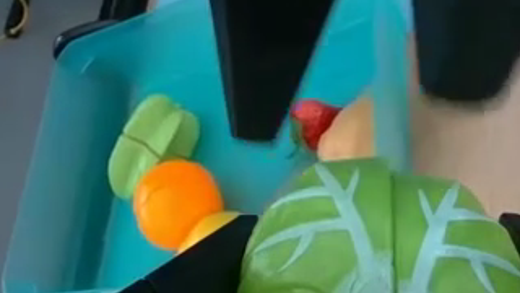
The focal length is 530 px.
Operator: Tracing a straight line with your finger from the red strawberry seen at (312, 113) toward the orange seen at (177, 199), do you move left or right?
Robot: left
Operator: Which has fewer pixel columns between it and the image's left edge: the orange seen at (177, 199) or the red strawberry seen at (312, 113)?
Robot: the orange
